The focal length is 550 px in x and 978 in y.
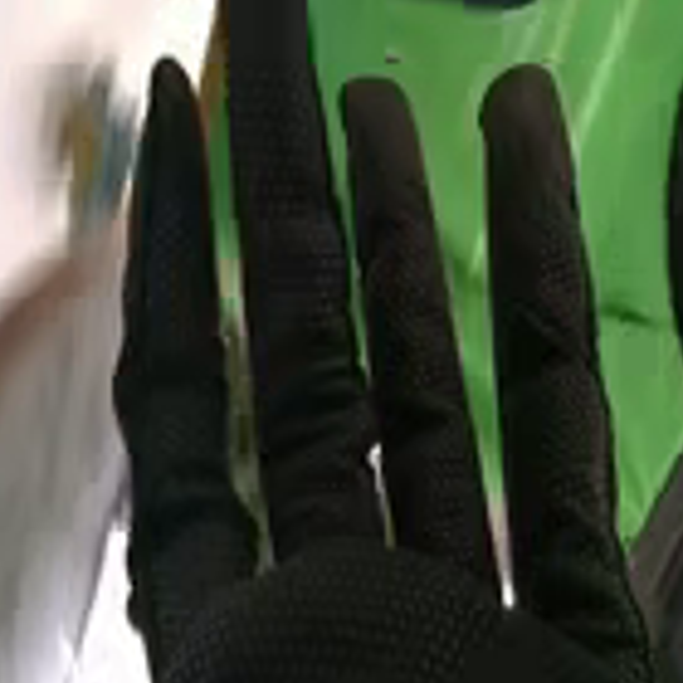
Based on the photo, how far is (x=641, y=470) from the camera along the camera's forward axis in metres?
1.413

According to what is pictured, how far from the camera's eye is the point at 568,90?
1.263 meters

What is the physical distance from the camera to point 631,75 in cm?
125.0

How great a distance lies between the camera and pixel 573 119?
127.8 cm

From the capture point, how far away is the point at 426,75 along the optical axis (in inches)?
50.95

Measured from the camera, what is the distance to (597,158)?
1297mm

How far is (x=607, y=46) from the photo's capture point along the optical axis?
123.5cm
